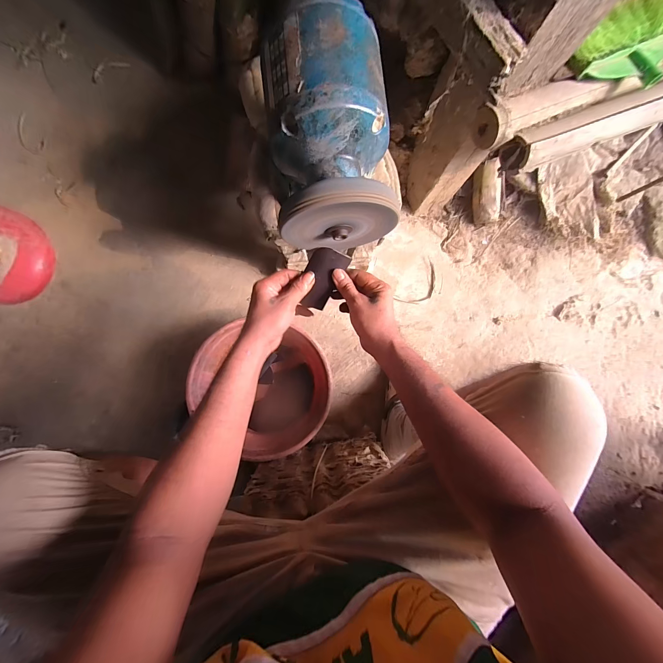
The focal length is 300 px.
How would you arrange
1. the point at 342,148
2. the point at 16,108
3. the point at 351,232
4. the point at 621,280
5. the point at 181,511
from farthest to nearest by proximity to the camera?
the point at 621,280 → the point at 16,108 → the point at 351,232 → the point at 342,148 → the point at 181,511

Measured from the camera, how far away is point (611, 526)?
28.31 inches

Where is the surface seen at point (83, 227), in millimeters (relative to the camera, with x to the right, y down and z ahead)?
(-626, -262, 746)

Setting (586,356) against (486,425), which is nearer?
(486,425)

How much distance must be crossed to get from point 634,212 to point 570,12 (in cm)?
82.0

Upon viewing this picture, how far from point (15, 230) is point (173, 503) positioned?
80.7 cm

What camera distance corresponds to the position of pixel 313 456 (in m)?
0.663

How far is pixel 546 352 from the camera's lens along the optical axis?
2.834 feet

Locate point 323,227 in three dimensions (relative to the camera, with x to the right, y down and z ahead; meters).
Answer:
(-0.009, -0.125, 0.354)

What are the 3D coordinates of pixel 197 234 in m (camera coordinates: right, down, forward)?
(-0.348, -0.253, 0.770)

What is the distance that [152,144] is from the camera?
2.422ft

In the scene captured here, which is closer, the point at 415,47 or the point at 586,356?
the point at 415,47

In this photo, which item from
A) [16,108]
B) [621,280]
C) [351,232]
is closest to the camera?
[351,232]

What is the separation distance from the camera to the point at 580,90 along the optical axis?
465 millimetres

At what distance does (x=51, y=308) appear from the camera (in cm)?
75.1

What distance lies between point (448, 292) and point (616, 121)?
45.3 cm

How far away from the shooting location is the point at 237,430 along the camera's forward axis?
364 mm

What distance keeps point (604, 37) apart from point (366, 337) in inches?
22.69

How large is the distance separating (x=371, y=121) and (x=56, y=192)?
2.785 ft

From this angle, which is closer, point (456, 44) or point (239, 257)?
point (456, 44)

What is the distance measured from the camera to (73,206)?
2.437ft

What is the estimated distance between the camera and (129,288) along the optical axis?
0.753 m

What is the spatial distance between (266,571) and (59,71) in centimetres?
119.5
